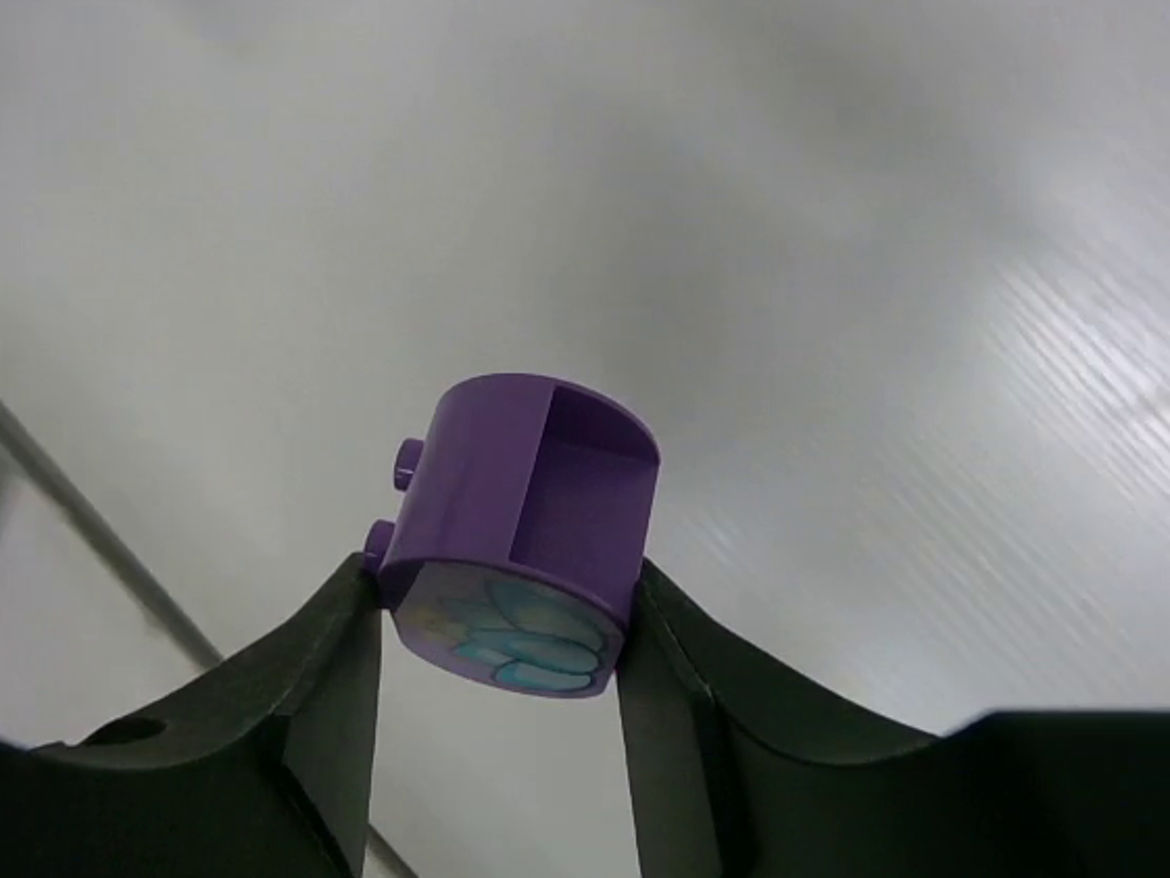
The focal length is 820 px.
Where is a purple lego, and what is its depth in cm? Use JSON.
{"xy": [505, 566], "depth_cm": 11.4}
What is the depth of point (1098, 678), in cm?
27.1
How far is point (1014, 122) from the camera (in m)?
0.239
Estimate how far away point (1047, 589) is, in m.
0.270
